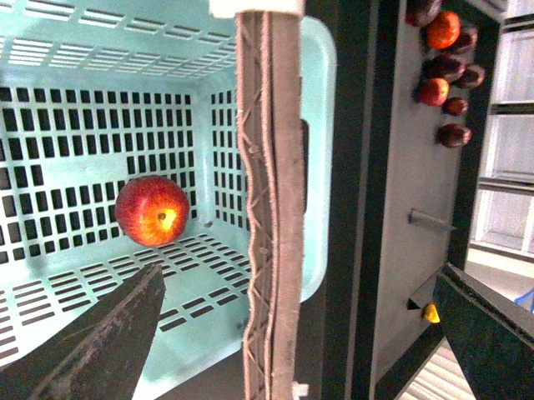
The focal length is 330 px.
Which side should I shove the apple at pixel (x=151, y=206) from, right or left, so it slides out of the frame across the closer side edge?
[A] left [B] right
[B] right

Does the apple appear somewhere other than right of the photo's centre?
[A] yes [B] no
[A] yes

